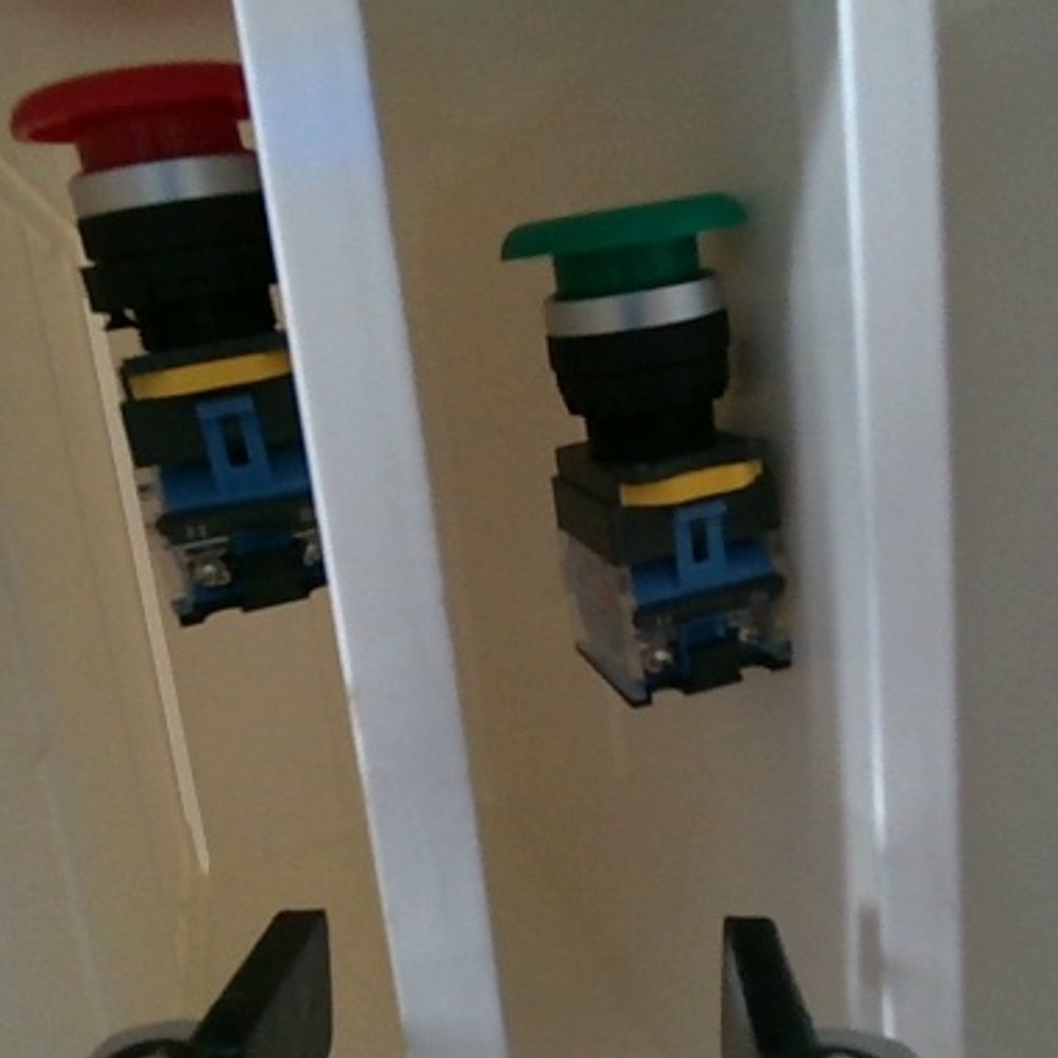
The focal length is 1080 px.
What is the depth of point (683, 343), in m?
0.165
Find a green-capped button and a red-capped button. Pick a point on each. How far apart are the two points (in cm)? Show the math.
Green-capped button: pixel (638, 249), depth ≈ 16.1 cm
Red-capped button: pixel (148, 112), depth ≈ 14.8 cm
Offset in the image plane ≈ 7.0 cm
Depth offset = 16.1 − 14.8 = 1.3 cm
Distance = √(offset in the image plane² + depth offset²) = √(7.0² + 1.3²) = 7.1 cm
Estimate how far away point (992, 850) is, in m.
0.242
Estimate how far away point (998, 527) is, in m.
0.222
